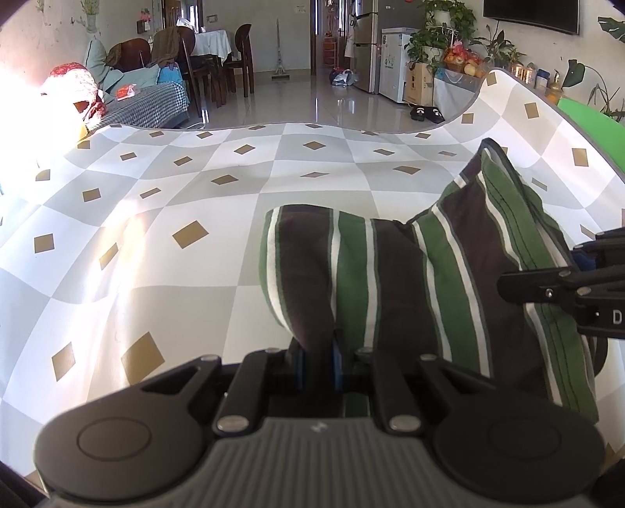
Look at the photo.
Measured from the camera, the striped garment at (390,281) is 186 mm away.
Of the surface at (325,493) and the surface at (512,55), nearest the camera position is the surface at (325,493).
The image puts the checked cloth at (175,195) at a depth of 476 mm.
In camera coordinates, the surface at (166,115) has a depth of 1494 mm.
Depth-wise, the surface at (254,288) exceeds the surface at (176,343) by 53 mm.
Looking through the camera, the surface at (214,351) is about 239 mm away.
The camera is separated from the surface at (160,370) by 222 mm.
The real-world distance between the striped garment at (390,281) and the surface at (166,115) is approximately 1943 mm.
